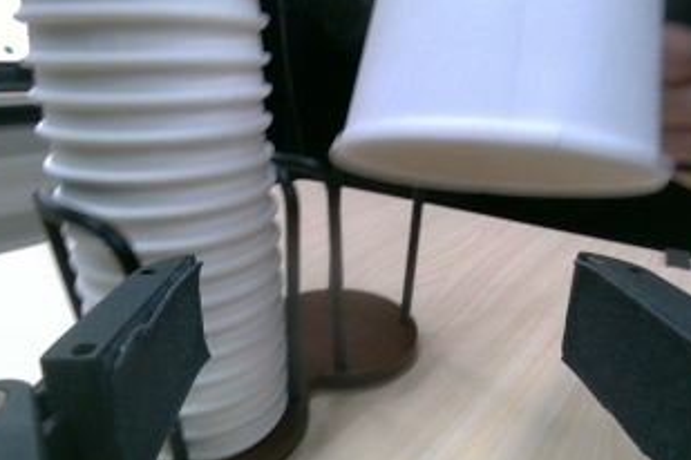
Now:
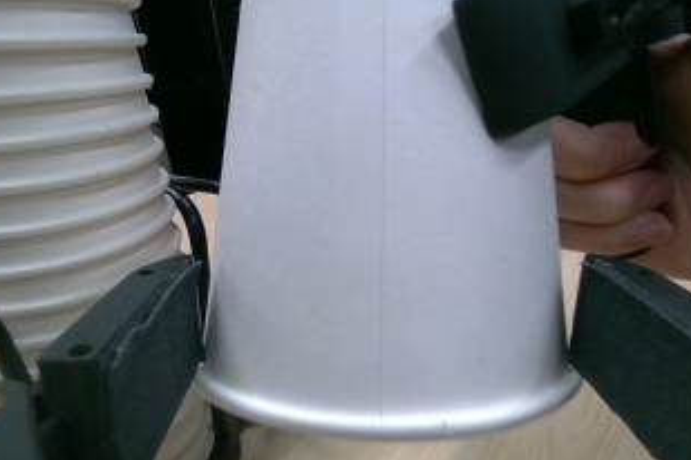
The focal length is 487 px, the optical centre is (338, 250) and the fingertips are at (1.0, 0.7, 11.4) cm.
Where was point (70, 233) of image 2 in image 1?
[196, 184]
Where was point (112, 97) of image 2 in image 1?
[240, 68]
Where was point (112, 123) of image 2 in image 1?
[238, 91]
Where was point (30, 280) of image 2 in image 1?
[161, 223]
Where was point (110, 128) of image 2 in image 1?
[236, 95]
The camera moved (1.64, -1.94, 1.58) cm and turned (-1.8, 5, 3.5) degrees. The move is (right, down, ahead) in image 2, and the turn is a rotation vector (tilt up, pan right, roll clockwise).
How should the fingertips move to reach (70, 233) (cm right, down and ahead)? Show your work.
In image 1: (196, 184)
Lens distortion: small
With the camera's turn undone = (196, 184) rotated by (1.8, -5, -3.5) degrees = (143, 177)
Shift in x = 143 - 70 = 73 px
Pixels from centre = 143 - 338 = -195 px
Depth = (focal length * move right - pixels from centre * move ahead) / shift = (487 * 1.64 - (-195) * 1.58) / 73 = (798.68 - (-308.1)) / 73 = 1106.78 / 73 = 15.2 cm
Right of the camera = (x - centre x) * depth / focal length = (70 - 338) * 15.2 / 487 = -8.4 cm
Down from the camera = (y - centre y) * depth / focal length = (233 - 250) * 15.2 / 487 = -0.5 cm
Offset = (right, down, depth) - fingertips = (-8.4, -0.5, 15.2) - (1.0, 0.7, 11.4) = (-9.4, -1.2, 3.8) cm
Between the fingers? no
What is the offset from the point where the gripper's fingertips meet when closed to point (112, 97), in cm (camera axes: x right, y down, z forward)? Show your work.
In image 1: (240, 68)
Lens distortion: small
With the camera's turn undone = (240, 68) rotated by (1.8, -5, -3.5) degrees = (181, 54)
Shift in x = 181 - 112 = 69 px
Pixels from centre = 181 - 338 = -157 px
Depth = (focal length * move right - pixels from centre * move ahead) / shift = (487 * 1.64 - (-157) * 1.58) / 69 = (798.68 - (-248.06)) / 69 = 1046.74 / 69 = 15.2 cm
Right of the camera = (x - centre x) * depth / focal length = (112 - 338) * 15.2 / 487 = -7.1 cm
Down from the camera = (y - centre y) * depth / focal length = (97 - 250) * 15.2 / 487 = -4.8 cm
Offset = (right, down, depth) - fingertips = (-7.1, -4.8, 15.2) - (1.0, 0.7, 11.4) = (-8.1, -5.5, 3.8) cm
Between the fingers? no
